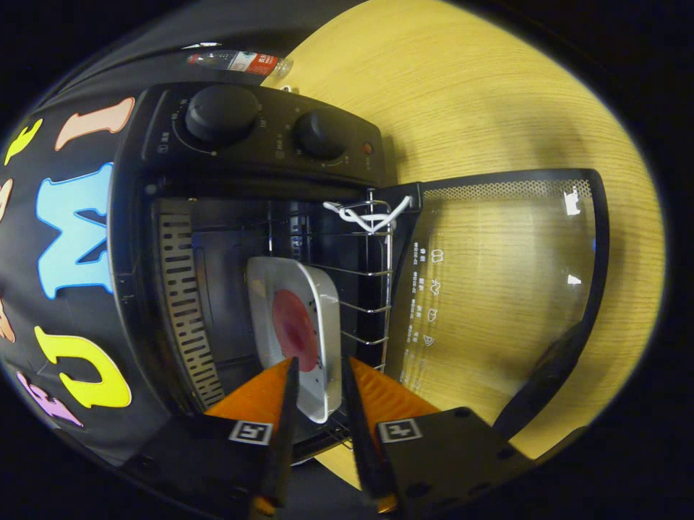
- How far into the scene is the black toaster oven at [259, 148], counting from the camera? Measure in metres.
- 0.101 metres, roughly.
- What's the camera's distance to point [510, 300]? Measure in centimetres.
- It's roughly 11.8 centimetres from the lens.
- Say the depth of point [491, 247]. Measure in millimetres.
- Its depth is about 129 millimetres.
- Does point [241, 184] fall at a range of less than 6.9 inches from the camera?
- Yep.
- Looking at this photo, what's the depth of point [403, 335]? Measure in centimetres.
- Its depth is about 18.3 centimetres.
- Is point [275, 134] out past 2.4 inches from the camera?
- Yep.
